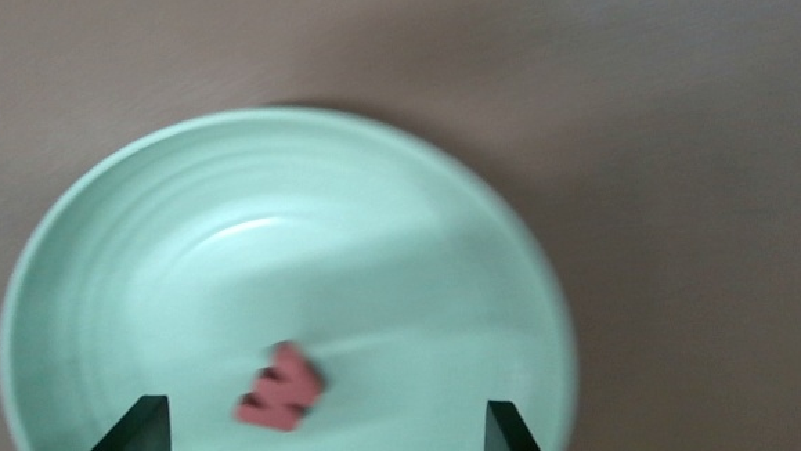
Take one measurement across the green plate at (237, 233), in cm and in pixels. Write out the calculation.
Actual size ≈ 19.1 cm
Edge pixels: (2, 329), (569, 329)
Size in pixels = 569 - 2 = 567 px
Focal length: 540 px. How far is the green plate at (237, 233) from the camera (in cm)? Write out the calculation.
Depth = focal length * actual size / size in pixels = 540 * 19.1 / 567 = 18.2 cm
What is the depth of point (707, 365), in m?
0.211
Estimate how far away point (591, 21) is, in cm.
18.3
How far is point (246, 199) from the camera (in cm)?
19.2
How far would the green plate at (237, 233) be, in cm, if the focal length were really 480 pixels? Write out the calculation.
Depth = focal length * actual size / size in pixels = 480 * 19.1 / 567 = 16.2 cm
